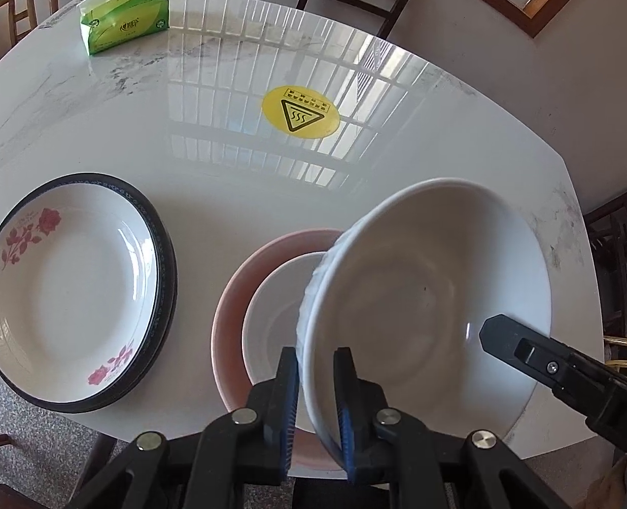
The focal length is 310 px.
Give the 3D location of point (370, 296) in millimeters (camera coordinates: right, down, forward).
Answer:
(27, 20, 146)

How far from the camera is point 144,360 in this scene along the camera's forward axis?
181mm

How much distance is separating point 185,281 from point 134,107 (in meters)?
0.22

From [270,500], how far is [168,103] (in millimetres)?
1013

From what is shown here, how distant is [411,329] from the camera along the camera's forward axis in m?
0.16

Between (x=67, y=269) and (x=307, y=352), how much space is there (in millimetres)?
224

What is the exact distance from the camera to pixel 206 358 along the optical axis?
222 millimetres

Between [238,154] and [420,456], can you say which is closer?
[420,456]

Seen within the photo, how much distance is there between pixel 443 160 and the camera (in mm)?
400

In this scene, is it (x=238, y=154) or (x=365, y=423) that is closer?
(x=365, y=423)

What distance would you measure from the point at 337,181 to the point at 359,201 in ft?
0.11

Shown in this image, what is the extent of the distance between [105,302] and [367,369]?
7.66 inches

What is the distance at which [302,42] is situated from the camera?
42.1 cm

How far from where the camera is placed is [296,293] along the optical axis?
0.610 feet

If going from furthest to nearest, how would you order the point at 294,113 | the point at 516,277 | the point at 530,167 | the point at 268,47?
1. the point at 530,167
2. the point at 268,47
3. the point at 294,113
4. the point at 516,277

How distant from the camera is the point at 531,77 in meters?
0.92

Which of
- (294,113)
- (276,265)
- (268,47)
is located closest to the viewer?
(276,265)

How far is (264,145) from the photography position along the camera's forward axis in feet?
1.03

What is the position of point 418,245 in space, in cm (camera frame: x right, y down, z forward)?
(4.9, -0.5, 14.2)

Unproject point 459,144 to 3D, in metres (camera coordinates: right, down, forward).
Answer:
(0.230, -0.177, 0.434)

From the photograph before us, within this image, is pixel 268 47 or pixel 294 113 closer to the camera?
pixel 294 113

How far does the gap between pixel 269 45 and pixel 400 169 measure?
10.88 inches

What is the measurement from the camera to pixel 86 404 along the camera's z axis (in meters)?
0.15
